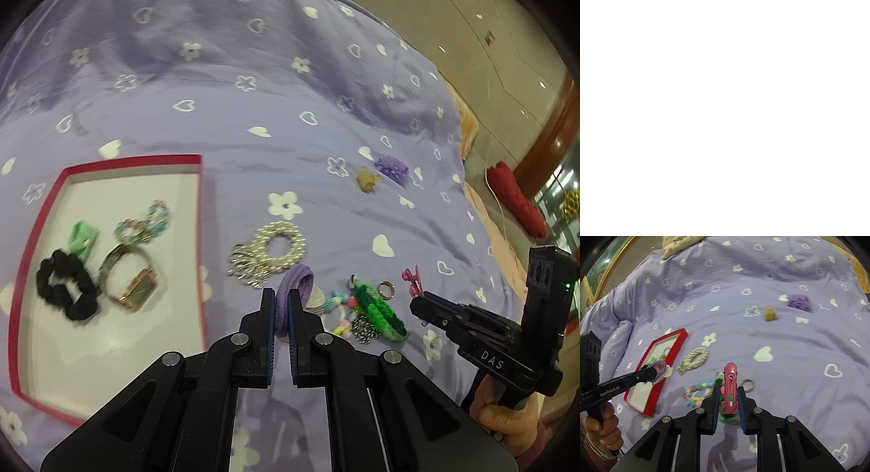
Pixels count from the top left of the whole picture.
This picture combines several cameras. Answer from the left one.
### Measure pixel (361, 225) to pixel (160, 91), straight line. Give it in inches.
16.4 in

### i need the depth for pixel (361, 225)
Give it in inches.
11.7 in

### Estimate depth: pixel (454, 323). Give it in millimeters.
128 mm

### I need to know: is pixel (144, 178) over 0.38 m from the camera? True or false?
False

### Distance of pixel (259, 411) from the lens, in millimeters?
134 mm

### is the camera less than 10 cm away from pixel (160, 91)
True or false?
False

